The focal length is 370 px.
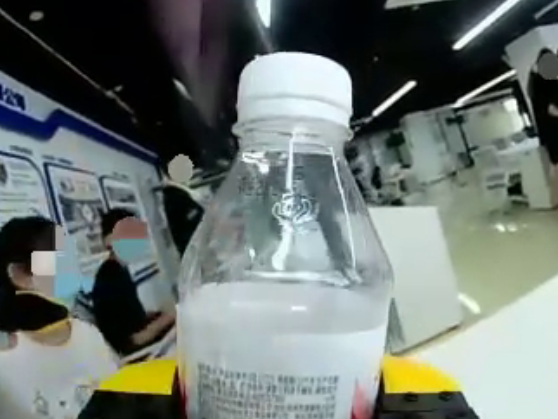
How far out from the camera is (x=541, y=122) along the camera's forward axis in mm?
2619

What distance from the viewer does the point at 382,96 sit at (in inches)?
199.74

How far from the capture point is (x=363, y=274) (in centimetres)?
8.7

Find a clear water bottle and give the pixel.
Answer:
[283,333]

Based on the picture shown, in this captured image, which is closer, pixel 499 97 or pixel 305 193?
pixel 305 193

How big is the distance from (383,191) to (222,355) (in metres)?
5.174

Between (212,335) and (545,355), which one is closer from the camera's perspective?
(212,335)

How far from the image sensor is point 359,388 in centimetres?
8.1

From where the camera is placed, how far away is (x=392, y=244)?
6.467ft

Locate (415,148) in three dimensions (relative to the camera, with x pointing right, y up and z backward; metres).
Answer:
(1.965, 0.881, -4.987)

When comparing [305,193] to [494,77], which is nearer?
[305,193]

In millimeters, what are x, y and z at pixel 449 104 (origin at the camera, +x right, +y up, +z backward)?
(2580, 1569, -4948)

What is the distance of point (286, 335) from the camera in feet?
0.252

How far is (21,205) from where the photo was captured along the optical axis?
192.6 cm

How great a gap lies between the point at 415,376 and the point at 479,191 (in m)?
5.191

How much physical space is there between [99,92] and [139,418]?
4138mm

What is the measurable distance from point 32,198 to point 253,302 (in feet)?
8.490

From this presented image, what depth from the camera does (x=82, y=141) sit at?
3115 mm
